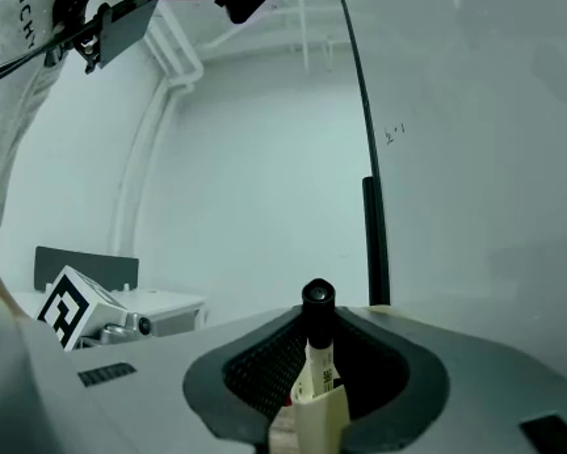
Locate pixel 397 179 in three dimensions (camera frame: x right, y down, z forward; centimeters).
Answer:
(11.9, -4.9, 18.3)

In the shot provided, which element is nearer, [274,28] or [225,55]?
[274,28]

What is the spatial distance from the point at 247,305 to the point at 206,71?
270.3 centimetres

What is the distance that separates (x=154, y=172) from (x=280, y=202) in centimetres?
135.9

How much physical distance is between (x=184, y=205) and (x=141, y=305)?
0.949 meters

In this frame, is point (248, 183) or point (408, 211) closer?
point (408, 211)

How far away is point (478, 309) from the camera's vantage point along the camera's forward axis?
0.258 ft

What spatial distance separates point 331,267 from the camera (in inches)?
59.84

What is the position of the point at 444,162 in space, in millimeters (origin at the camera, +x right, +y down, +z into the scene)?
(112, -44, 107)

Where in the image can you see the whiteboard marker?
[318, 357]

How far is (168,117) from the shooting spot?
1883 millimetres

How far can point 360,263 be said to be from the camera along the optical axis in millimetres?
1478

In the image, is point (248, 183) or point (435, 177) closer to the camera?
point (435, 177)

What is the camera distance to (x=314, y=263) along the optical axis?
5.079 ft

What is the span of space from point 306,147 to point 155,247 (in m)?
1.707

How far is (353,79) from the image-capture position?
167.8cm

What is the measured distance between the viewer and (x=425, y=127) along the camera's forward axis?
0.123 m

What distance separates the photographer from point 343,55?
1.743 meters
